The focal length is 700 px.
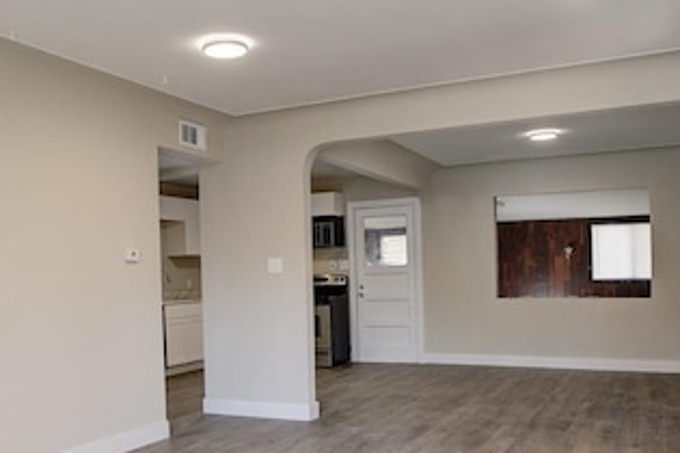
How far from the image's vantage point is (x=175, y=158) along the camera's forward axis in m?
5.72

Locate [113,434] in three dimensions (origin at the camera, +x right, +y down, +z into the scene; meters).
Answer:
(-1.49, 1.37, 4.43)

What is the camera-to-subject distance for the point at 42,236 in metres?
4.02

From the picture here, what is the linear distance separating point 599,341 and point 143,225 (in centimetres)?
558

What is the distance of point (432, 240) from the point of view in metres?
8.97

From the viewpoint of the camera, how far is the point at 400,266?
356 inches

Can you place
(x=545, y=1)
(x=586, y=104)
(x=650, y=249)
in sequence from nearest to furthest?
(x=545, y=1) → (x=586, y=104) → (x=650, y=249)

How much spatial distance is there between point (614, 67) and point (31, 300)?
12.6 ft

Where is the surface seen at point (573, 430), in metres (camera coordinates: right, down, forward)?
(1.68, 1.49, 5.05)

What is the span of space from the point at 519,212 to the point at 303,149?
13.1ft

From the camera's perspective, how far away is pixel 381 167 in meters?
7.33

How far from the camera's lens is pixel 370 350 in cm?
912

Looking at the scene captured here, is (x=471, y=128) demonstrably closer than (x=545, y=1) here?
No

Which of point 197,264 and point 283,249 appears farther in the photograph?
point 197,264

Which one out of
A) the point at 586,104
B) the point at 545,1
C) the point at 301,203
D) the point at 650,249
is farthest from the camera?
the point at 650,249

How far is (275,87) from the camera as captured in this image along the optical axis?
4.91 metres

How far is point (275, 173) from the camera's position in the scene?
571 cm

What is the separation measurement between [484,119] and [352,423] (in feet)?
8.04

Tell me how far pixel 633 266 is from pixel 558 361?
1367mm

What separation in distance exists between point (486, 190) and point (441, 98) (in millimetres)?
3844

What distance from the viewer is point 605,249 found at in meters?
8.26

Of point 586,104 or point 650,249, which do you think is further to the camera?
point 650,249

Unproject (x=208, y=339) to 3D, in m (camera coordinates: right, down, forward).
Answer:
(-1.13, 0.98, 5.87)
